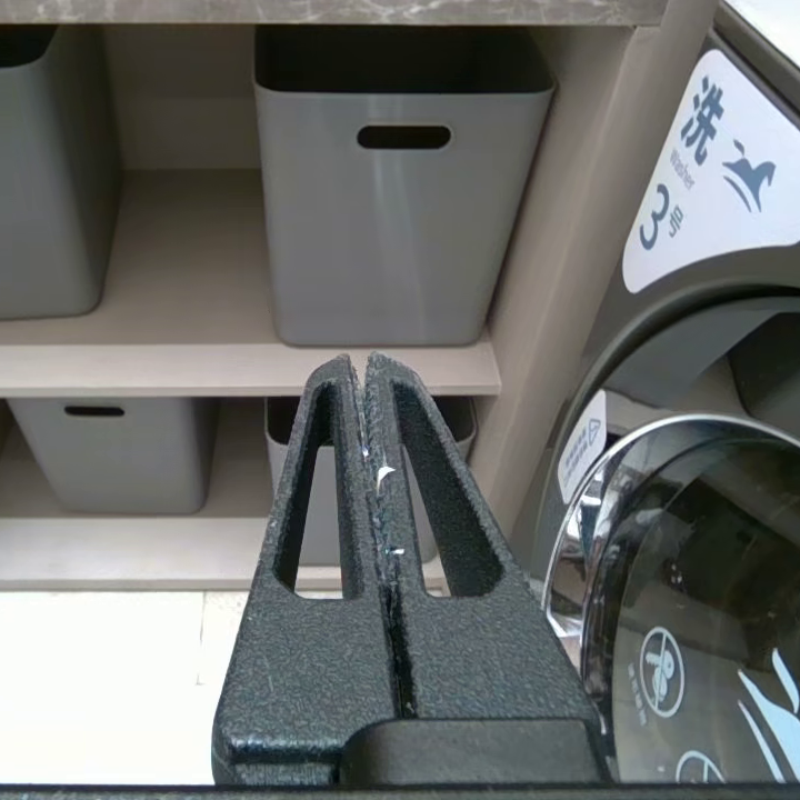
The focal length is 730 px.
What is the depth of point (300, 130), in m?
0.62
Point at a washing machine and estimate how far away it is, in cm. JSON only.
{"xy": [787, 556], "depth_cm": 36.1}
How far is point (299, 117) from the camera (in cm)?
60.8
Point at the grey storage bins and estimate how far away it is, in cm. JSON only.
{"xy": [405, 189], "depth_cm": 65.8}
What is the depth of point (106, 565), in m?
1.09
